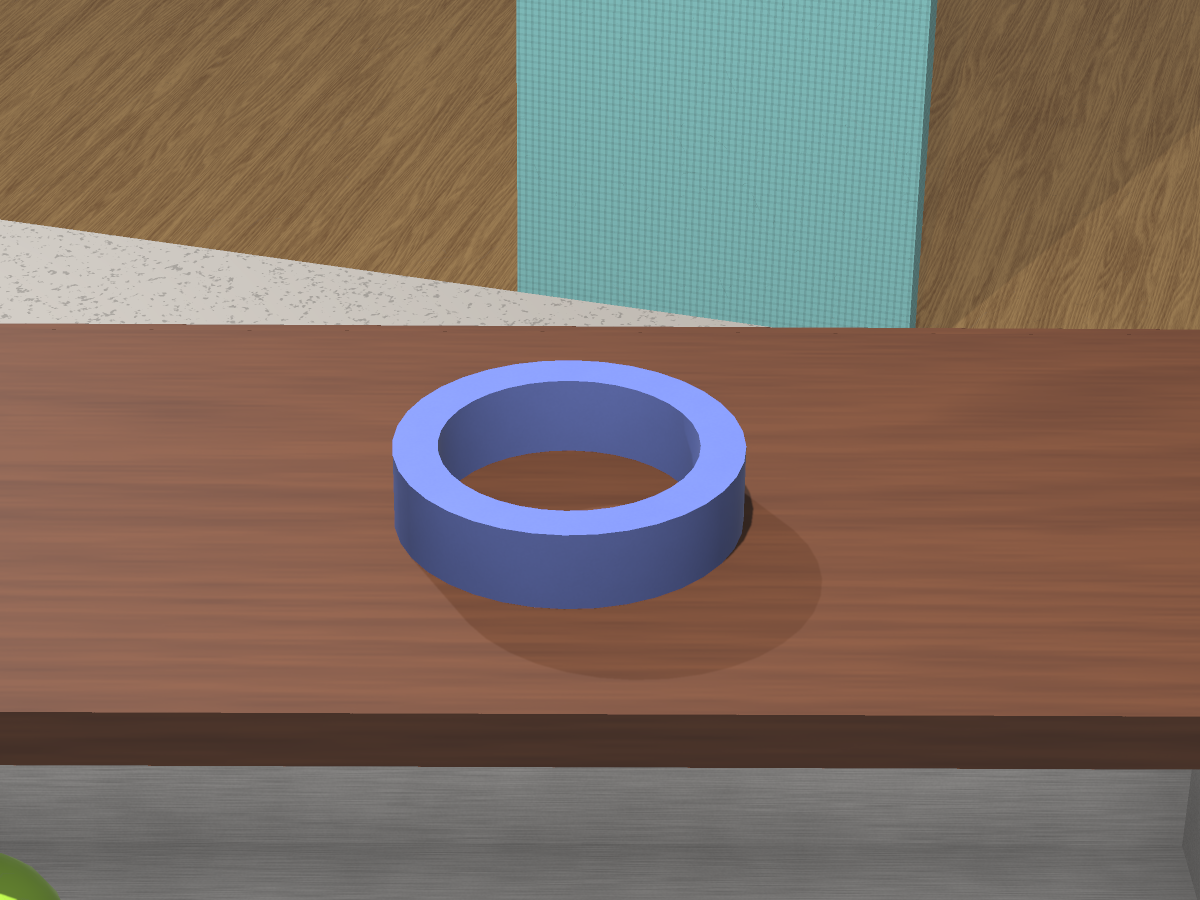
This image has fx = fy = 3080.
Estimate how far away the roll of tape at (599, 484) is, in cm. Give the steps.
Actual size ≈ 9.9 cm
Edges: (394, 484), (744, 484)
Apparent size = 744 - 394 = 350 px
Distance = focal length * actual size / apparent size = 3080 * 9.9 / 350 = 87.1 cm
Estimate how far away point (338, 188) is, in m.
3.952
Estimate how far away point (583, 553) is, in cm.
84.7
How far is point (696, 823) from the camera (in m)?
0.950
